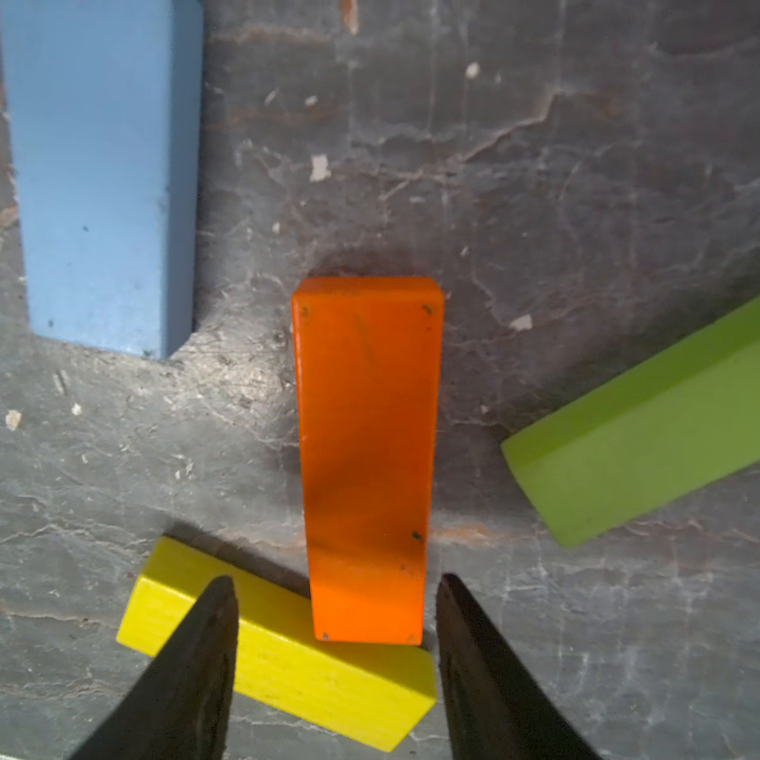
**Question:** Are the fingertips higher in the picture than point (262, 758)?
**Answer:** Yes.

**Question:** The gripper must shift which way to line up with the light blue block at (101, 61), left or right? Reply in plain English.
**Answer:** Aligning the TCP with the light blue block at (101, 61) requires a shift to the left.

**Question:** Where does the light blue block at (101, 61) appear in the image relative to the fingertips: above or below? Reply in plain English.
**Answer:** In the image, the light blue block at (101, 61) is above the fingertips.

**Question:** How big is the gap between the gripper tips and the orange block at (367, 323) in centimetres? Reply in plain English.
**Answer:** From the end effector fingertips to the orange block at (367, 323) it is 6.1 cm.

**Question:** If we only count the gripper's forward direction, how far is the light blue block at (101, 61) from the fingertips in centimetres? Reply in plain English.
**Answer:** In the pointing direction, the distance still to close between the jaws and the light blue block at (101, 61) is 2.1 cm.

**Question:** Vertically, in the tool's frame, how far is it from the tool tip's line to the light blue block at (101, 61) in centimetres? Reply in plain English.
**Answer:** On the wrist cam picture, the light blue block at (101, 61) is away from where the fingers aim, vertically, by 9.9 cm up.

